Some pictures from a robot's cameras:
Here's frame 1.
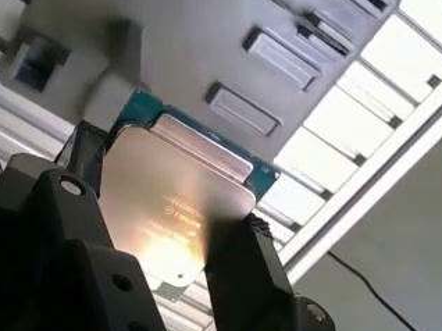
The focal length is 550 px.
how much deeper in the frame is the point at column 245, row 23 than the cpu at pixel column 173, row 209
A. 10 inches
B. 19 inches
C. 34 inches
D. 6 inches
A

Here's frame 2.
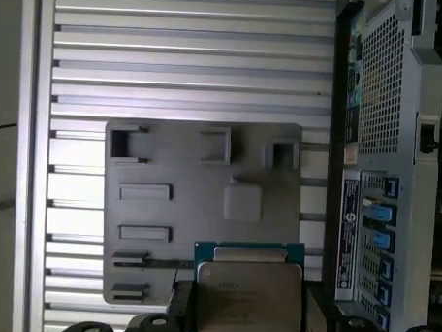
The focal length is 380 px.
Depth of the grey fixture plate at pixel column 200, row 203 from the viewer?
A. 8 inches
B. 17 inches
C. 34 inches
B

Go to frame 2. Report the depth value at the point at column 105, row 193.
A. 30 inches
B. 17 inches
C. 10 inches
B

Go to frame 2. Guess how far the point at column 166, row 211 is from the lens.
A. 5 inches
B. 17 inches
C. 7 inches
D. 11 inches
B

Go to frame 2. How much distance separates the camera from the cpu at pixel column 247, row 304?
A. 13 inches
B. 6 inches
B

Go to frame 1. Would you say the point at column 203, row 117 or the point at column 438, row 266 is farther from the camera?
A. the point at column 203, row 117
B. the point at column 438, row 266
B

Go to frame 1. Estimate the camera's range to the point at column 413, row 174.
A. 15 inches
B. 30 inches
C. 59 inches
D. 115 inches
C

